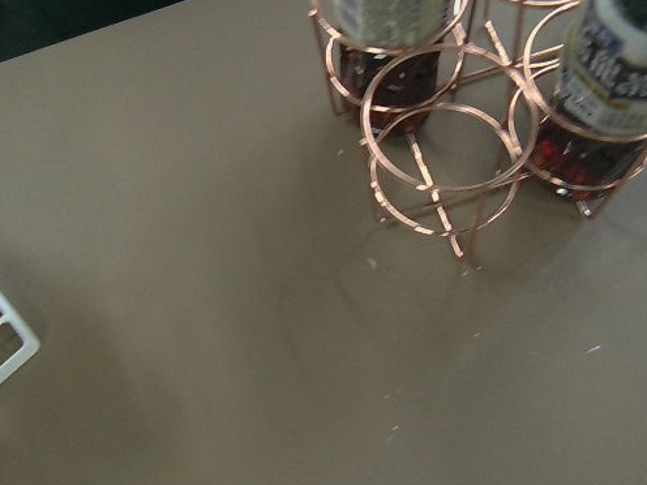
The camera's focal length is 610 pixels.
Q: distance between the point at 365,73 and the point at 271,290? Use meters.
0.150 meters.
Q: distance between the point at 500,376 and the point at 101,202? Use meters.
0.295 meters.
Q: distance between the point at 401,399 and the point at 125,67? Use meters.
0.321 meters.
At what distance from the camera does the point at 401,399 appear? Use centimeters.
36.6 centimeters.
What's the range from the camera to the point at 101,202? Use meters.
0.438 meters.
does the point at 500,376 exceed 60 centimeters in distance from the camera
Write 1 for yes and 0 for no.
0
